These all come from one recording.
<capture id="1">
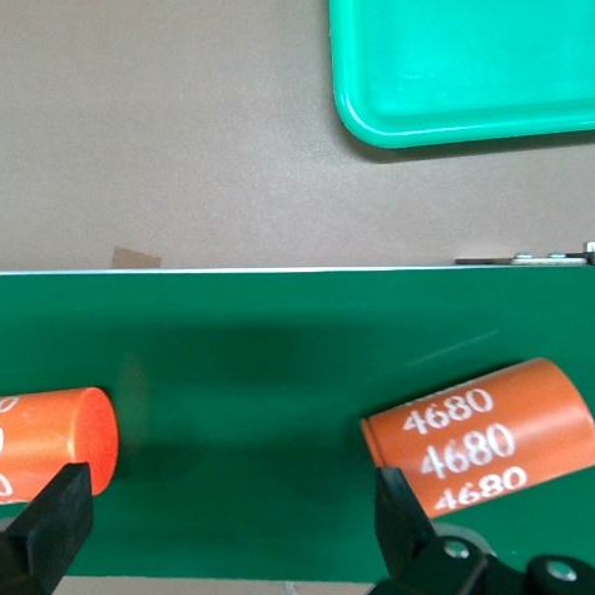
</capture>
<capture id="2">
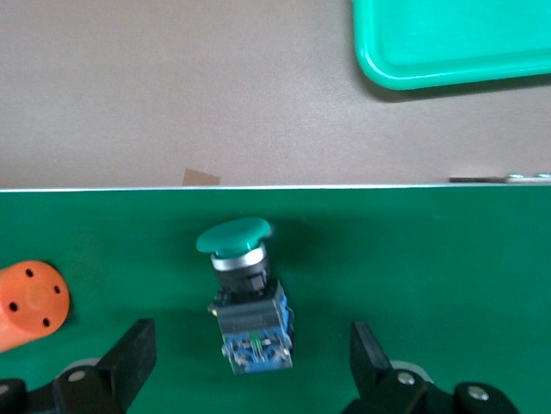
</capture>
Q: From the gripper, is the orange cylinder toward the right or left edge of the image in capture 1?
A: right
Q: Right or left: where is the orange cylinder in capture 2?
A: left
